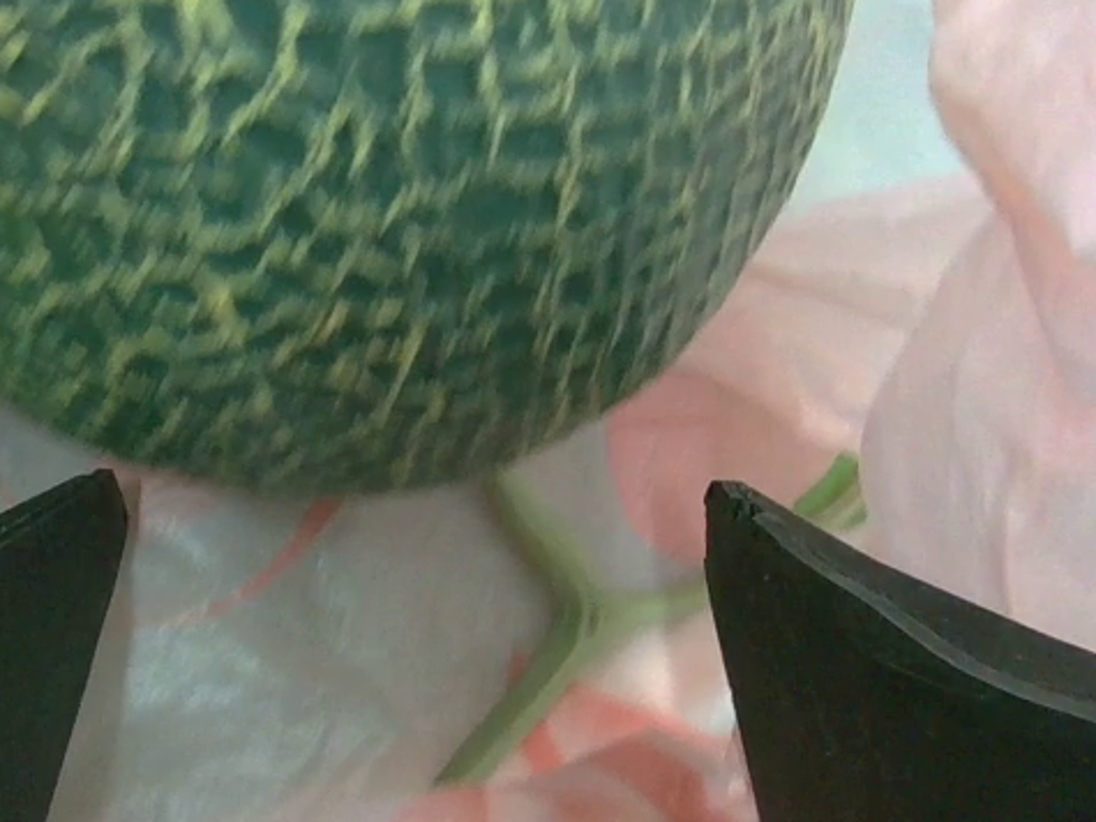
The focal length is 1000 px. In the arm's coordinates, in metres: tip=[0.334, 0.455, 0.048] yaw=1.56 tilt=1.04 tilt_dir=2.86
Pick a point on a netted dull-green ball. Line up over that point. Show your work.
Netted dull-green ball: at (305, 121)
Going straight down, the gripper lands at: (328, 504)
Offset right in the picture: about -0.035 m
Offset up in the picture: about 0.032 m
Picture right, in the arm's axes = (cos(yaw), sin(yaw)) = (cos(1.56), sin(1.56)) = (0.011, 1.000)
Picture up, in the arm's axes = (-sin(yaw), cos(yaw)) = (-1.000, 0.011)
Move = offset right * picture right + offset up * picture up = -0.035 * (0.011, 1.000) + 0.032 * (-1.000, 0.011) = (-0.032, -0.035) m
Goal = tip + move = (0.334, 0.455) + (-0.032, -0.035) = (0.302, 0.420) m
Length of the move = sqrt((-0.032)^2 + (-0.035)^2) = 0.047 m
Lined up to begin with (within 0.02 m)? 0.047 >= 0.02, so no
